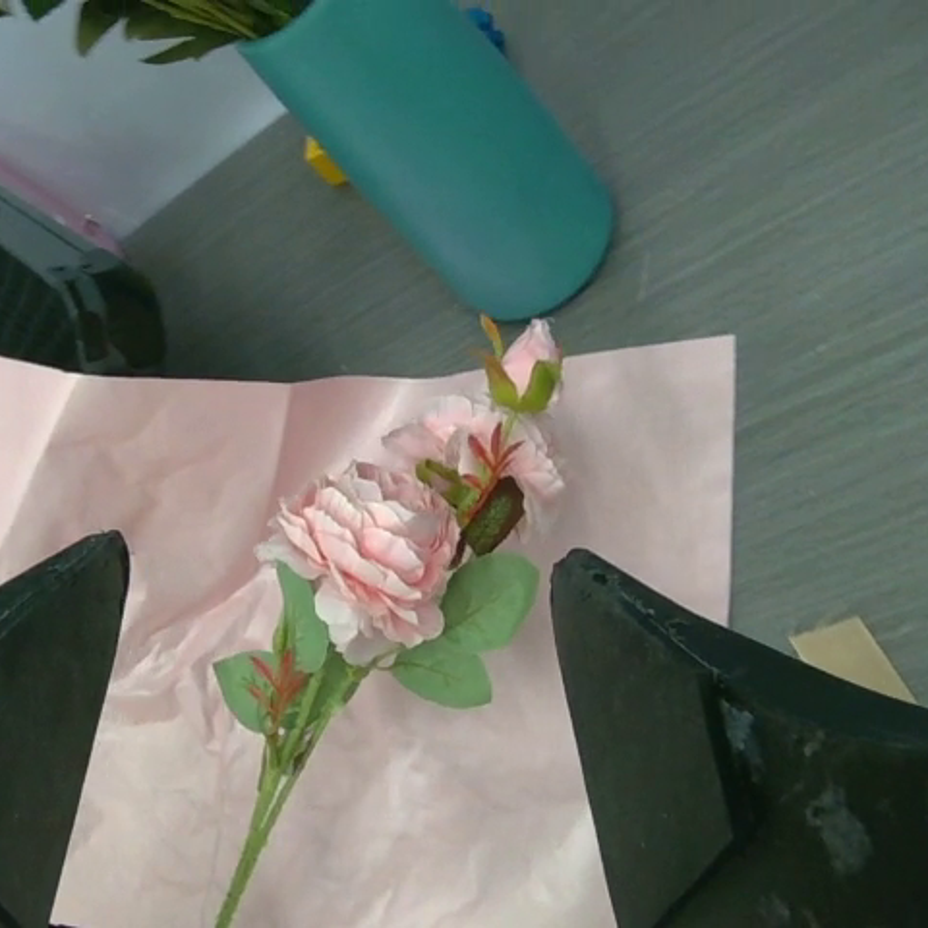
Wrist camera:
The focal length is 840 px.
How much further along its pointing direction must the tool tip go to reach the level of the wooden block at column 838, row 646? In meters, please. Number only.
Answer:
0.070
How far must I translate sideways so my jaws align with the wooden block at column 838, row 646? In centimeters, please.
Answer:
19.3 right
